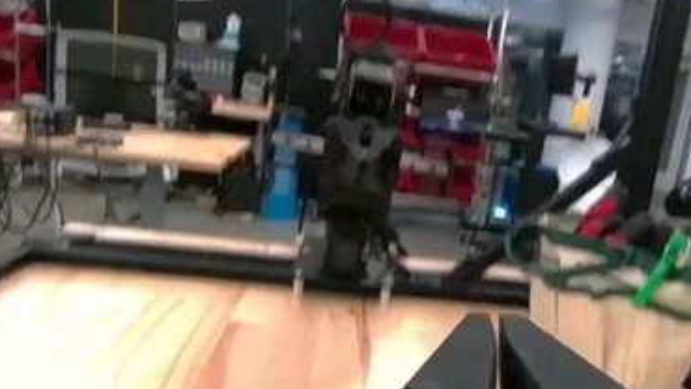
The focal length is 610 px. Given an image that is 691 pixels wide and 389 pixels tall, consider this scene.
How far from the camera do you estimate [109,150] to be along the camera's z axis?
2.036 metres

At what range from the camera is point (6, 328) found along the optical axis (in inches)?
23.44

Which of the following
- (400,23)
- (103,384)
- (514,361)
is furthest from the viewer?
(400,23)

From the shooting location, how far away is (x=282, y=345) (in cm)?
60.7

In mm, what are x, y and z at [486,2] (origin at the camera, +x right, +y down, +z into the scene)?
(1177, -1586, 5011)

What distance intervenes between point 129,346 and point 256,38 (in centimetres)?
458.7

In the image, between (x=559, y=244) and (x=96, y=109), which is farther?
(x=96, y=109)

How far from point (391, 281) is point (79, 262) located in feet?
1.225

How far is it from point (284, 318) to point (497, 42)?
4486 millimetres

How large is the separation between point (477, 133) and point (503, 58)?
775mm

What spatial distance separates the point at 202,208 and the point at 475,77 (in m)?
2.208

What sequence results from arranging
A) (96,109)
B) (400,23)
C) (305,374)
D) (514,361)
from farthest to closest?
(400,23)
(96,109)
(305,374)
(514,361)

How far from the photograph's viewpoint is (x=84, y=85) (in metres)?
3.157

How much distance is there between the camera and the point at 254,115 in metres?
4.383

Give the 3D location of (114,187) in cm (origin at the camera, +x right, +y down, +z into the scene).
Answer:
(-120.5, -2.6, 345.8)

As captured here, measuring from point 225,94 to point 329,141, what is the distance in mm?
4518

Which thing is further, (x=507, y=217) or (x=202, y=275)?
(x=507, y=217)

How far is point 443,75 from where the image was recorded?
4.623 m

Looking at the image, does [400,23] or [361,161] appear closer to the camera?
[361,161]

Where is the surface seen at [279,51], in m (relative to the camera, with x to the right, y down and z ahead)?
(-0.487, -1.099, 4.924)

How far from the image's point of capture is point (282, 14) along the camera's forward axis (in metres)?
4.919

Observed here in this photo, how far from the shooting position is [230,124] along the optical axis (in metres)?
4.646

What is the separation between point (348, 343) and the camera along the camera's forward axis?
0.625 metres
